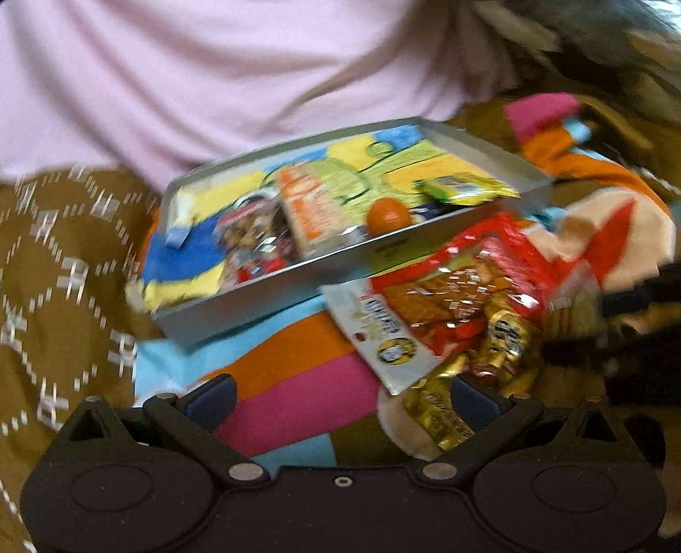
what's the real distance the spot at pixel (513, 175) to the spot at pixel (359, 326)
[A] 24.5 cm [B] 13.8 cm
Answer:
A
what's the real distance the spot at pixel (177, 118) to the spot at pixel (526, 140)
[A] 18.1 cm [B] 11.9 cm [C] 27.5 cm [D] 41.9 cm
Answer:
D
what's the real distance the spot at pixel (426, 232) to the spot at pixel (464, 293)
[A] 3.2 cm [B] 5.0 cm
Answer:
B
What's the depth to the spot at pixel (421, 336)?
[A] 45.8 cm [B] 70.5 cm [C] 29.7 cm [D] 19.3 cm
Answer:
D
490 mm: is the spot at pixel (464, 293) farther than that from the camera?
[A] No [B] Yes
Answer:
A
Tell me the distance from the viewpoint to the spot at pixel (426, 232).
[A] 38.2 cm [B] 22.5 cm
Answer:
B
